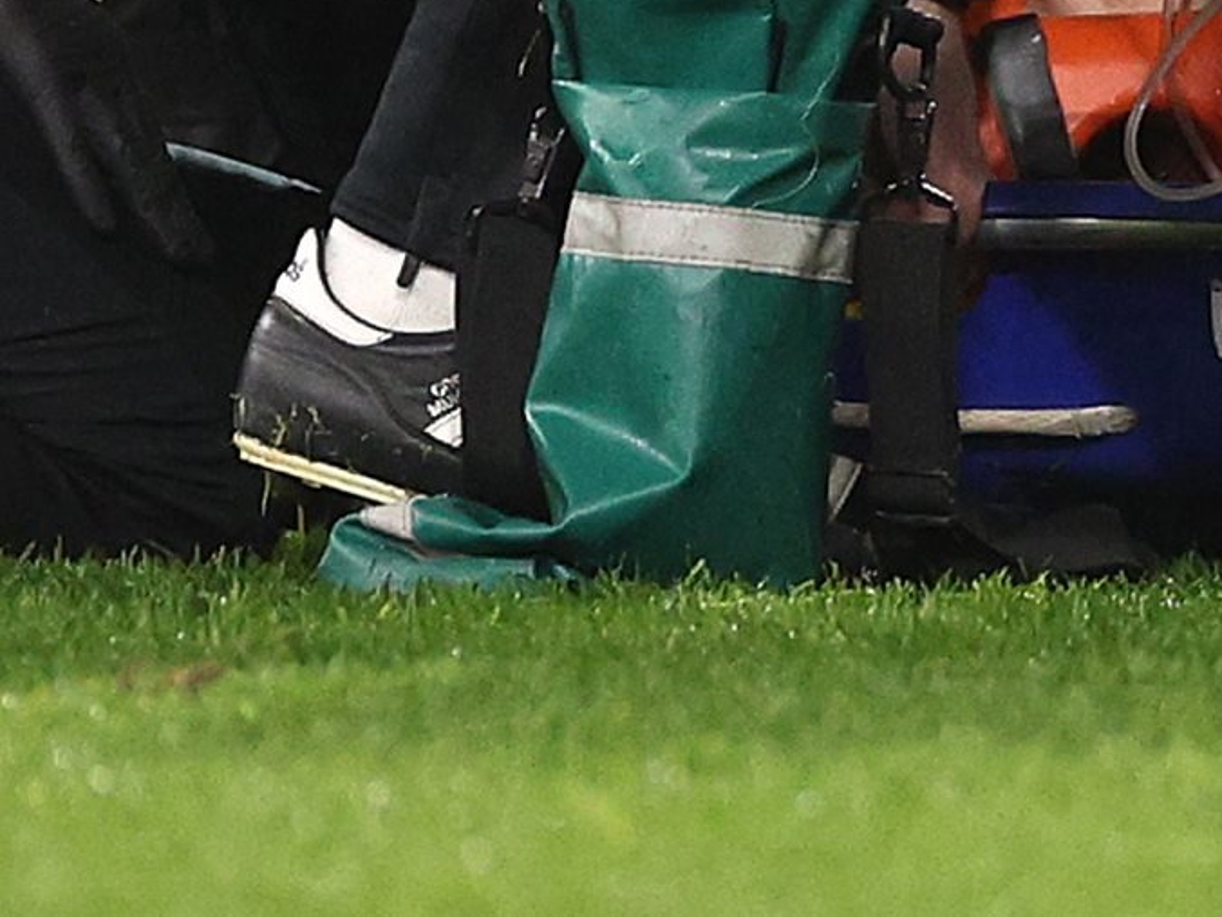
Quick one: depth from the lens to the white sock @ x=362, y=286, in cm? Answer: 271.4 centimetres.
